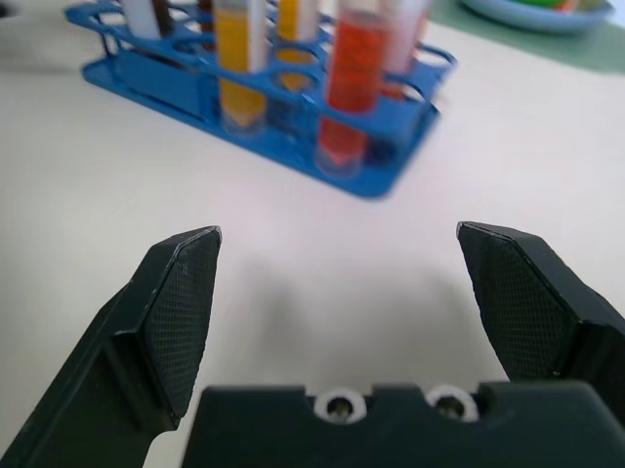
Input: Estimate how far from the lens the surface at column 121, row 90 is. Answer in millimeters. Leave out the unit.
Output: 265
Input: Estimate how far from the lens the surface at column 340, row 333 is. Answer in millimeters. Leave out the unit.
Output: 156
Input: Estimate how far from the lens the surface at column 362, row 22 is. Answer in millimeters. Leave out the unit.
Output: 164
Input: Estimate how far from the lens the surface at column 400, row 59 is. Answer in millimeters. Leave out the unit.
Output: 226
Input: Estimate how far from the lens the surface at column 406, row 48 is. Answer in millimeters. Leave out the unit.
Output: 223
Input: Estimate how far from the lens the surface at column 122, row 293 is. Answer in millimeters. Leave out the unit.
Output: 67
